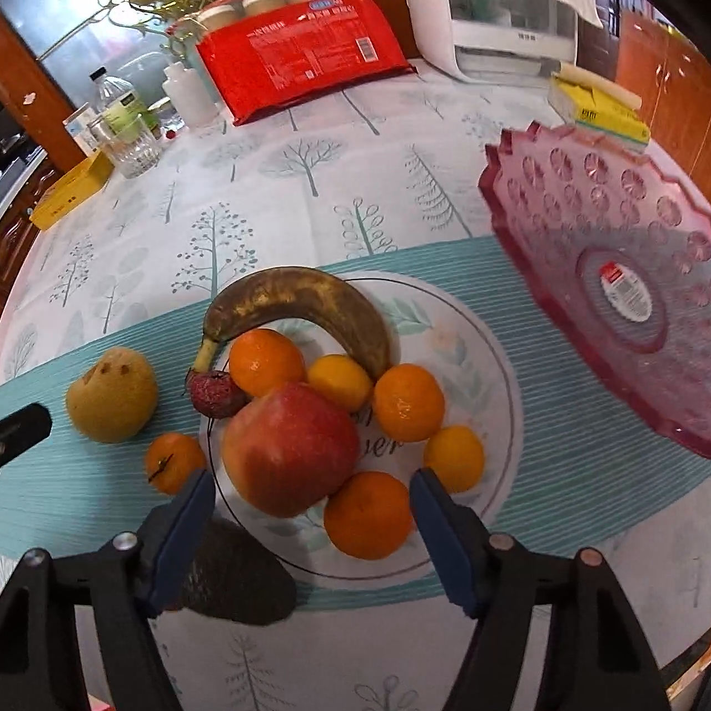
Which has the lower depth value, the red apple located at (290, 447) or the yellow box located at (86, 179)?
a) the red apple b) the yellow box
a
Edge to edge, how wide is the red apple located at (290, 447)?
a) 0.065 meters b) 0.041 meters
a
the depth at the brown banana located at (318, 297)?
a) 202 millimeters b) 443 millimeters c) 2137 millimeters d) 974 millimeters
a
